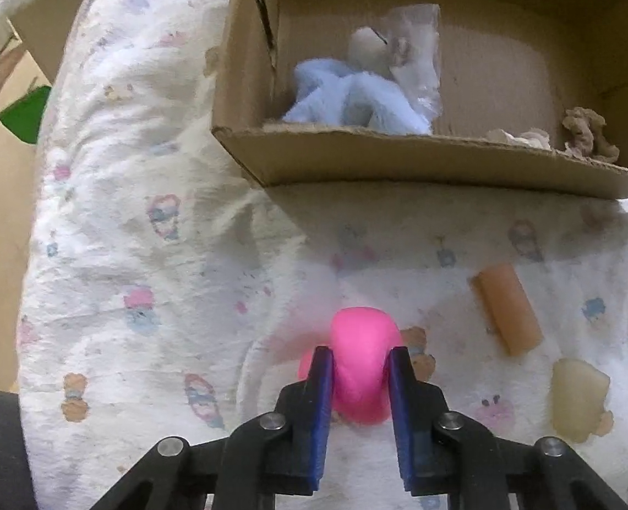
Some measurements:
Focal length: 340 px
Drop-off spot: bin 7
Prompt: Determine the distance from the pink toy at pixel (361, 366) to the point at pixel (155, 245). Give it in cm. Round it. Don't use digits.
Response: Thirteen centimetres.

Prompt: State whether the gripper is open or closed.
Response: The gripper is partly open, with its fingers on either side of an object.

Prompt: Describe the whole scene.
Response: A black two-fingered gripper is at a bright pink object on a white cloth printed with small faded pictures. An open cardboard box holding a fuzzy light blue item, some clear plastic and a few other things sits at the top. A tan cylinder-like piece and a pale cream piece lie on the cloth to the right.

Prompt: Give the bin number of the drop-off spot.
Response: The drop-off spot is bin 7.

